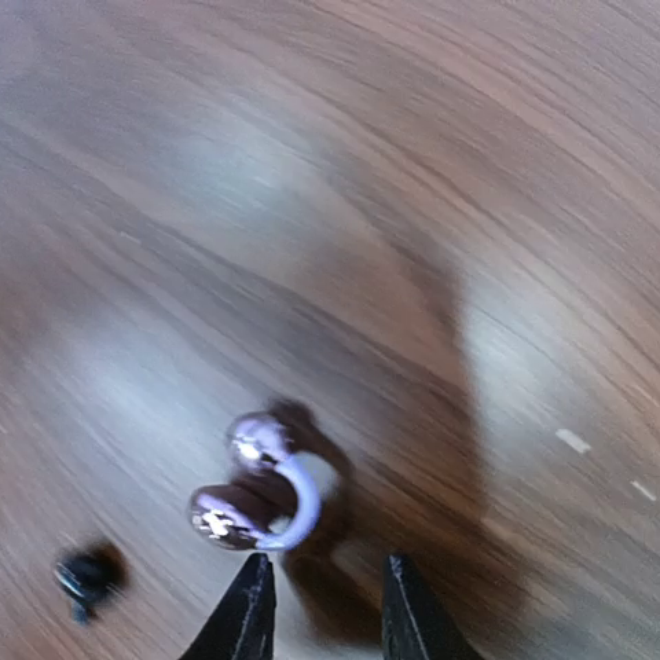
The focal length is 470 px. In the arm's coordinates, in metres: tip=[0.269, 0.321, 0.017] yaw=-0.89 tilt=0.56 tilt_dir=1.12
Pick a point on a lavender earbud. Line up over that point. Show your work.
Lavender earbud: pixel (259, 498)
Where the gripper would land: (333, 567)
Error right in the picture ≈ -0.016 m
Error up in the picture ≈ 0.017 m
Picture right, in the arm's axes = (cos(yaw), sin(yaw)) = (cos(-0.89), sin(-0.89)) = (0.629, -0.777)
Picture up, in the arm's axes = (-sin(yaw), cos(yaw)) = (0.777, 0.629)
Move = error right · picture right + error up · picture up = -0.016 · (0.629, -0.777) + 0.017 · (0.777, 0.629) = (0.003, 0.023) m
Goal = tip + move = (0.269, 0.321) + (0.003, 0.023) = (0.272, 0.344) m
Length of the move = √(0.003² + 0.023²) = 0.023 m
Lined up to begin with (within 0.02 m)? 0.023 ≥ 0.02, so no
